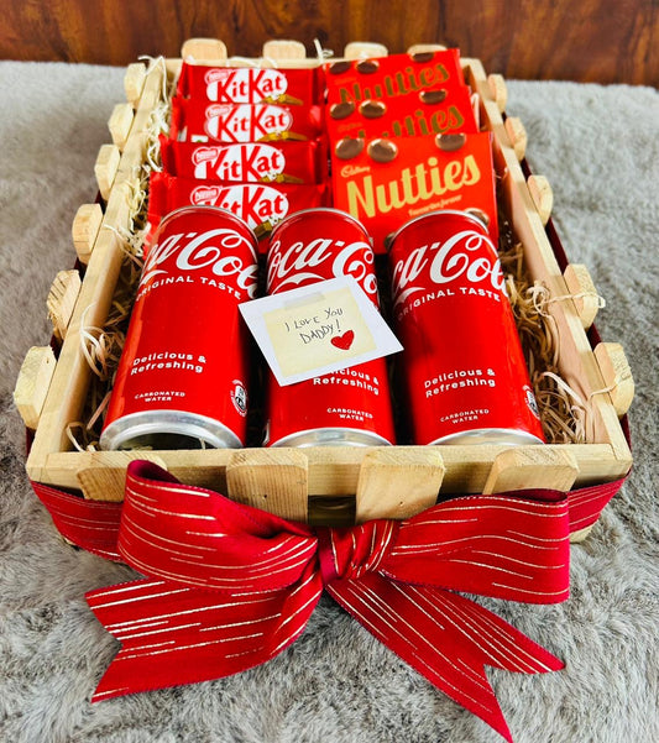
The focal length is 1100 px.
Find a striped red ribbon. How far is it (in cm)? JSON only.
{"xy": [291, 564], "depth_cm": 46.6}
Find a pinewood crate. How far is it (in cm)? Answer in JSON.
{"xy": [322, 465], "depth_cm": 46.4}
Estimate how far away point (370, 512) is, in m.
0.48
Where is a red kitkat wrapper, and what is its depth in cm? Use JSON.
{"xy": [234, 199], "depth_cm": 60.7}
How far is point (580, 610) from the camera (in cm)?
49.6
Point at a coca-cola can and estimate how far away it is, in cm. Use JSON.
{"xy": [187, 338], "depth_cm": 48.9}
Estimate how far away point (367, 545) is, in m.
0.47
